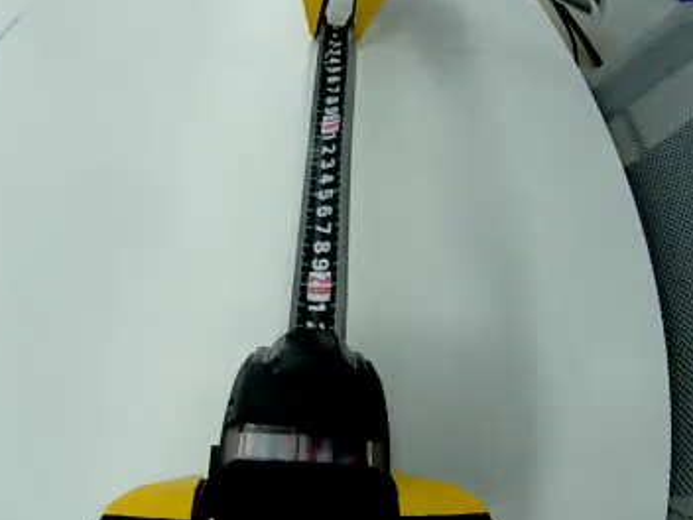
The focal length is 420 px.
distance from camera to pixel column 339, row 461? 86 millimeters.
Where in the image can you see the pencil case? Can't see any pencil case.
What's the distance from my viewpoint to the tape measure case? 90 millimeters.
Depth to pixel column 331, row 79, please. 259 millimeters.
